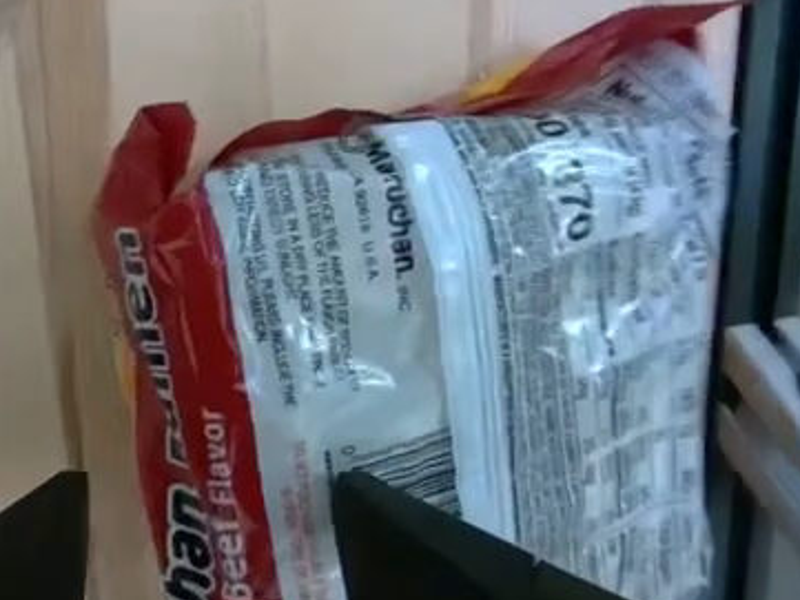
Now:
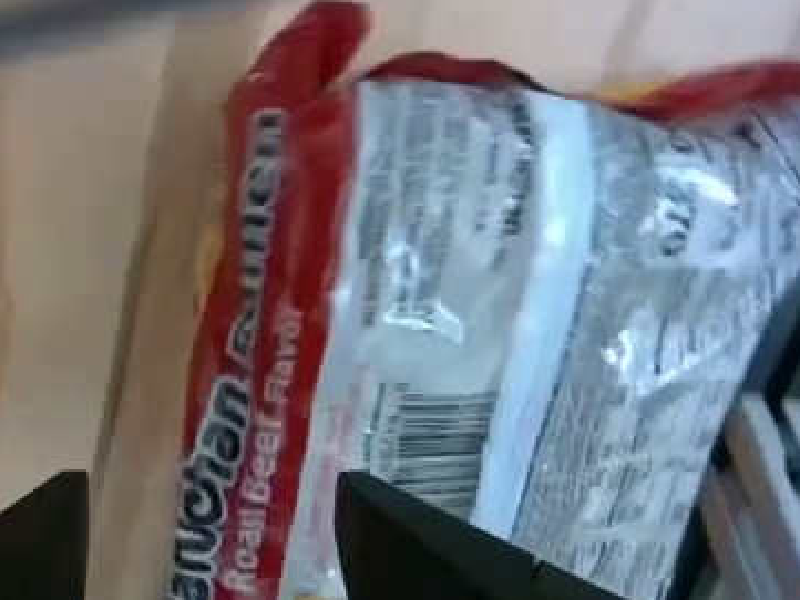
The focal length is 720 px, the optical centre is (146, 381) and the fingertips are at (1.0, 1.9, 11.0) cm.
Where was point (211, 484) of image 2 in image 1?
[193, 595]
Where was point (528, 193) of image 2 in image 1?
[410, 227]
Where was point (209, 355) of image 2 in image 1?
[154, 467]
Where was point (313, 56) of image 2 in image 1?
[152, 165]
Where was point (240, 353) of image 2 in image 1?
[179, 460]
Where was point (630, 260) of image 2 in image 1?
[538, 256]
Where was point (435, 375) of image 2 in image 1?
[379, 428]
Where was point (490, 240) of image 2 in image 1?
[388, 283]
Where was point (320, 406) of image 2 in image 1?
[270, 494]
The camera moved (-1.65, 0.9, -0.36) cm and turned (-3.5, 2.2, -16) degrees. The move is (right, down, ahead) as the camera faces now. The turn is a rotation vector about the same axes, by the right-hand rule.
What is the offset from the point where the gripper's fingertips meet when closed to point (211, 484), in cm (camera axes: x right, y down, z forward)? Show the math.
In image 1: (193, 595)
Lens distortion: small
Without the rotation = (193, 595) rotated by (3.5, -2.2, 16) degrees = (111, 549)
Parallax in x = 111 − 211 = -100 px
Pixels from centre = 111 − 146 = -35 px
Depth = (focal length × move right − pixels from centre × move ahead) ÷ parallax = (720 × (-1.65) − (-35) × (-0.36)) ÷ (-100) = (-1188 − 12.6) ÷ (-100) = -1200.6 ÷ (-100) = 12.0 cm
Right of the camera = (x − centre x) × depth ÷ focal length = (211 − 146) × 12.0 ÷ 720 = 1.1 cm
Down from the camera = (y − centre y) × depth ÷ focal length = (484 − 381) × 12.0 ÷ 720 = 1.7 cm
Offset = (right, down, depth) − fingertips = (1.1, 1.7, 12.0) − (1.0, 1.9, 11.0) = (0.1, -0.2, 1.0) cm
Is that point where the fingertips would close? maybe
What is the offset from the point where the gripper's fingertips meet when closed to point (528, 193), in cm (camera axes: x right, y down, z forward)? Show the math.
In image 1: (410, 227)
Lens distortion: small
Without the rotation = (410, 227) rotated by (3.5, -2.2, 16) degrees = (420, 259)
Parallax in x = 420 − 528 = -108 px
Pixels from centre = 420 − 146 = 274 px
Depth = (focal length × move right − pixels from centre × move ahead) ÷ parallax = (720 × (-1.65) − 274 × (-0.36)) ÷ (-108) = (-1188 − (-98.64)) ÷ (-108) = -1089.36 ÷ (-108) = 10.1 cm
Right of the camera = (x − centre x) × depth ÷ focal length = (528 − 146) × 10.1 ÷ 720 = 5.4 cm
Down from the camera = (y − centre y) × depth ÷ focal length = (193 − 381) × 10.1 ÷ 720 = -2.6 cm
Offset = (right, down, depth) − fingertips = (5.4, -2.6, 10.1) − (1.0, 1.9, 11.0) = (4.4, -4.5, -0.9) cm
Is that point where the fingertips would close? no
